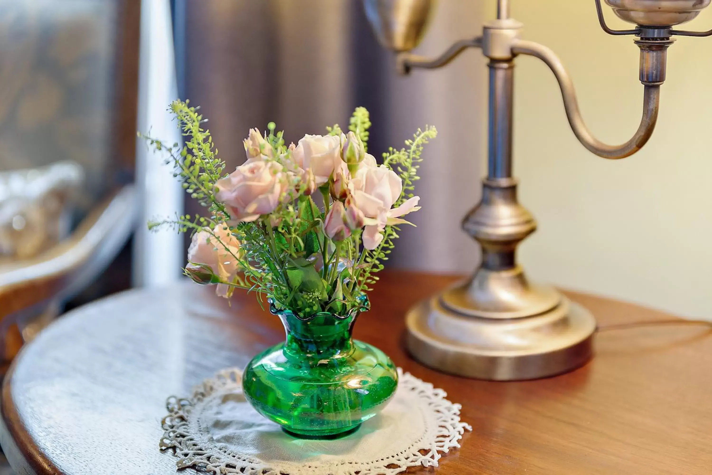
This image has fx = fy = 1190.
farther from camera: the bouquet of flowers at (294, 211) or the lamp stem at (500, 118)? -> the lamp stem
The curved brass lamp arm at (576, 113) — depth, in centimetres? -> 89.7 cm
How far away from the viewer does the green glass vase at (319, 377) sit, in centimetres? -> 80.3 cm
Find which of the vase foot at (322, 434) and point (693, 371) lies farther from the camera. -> point (693, 371)
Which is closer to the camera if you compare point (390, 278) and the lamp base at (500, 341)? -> the lamp base at (500, 341)
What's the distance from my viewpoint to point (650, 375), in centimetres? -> 94.1 cm
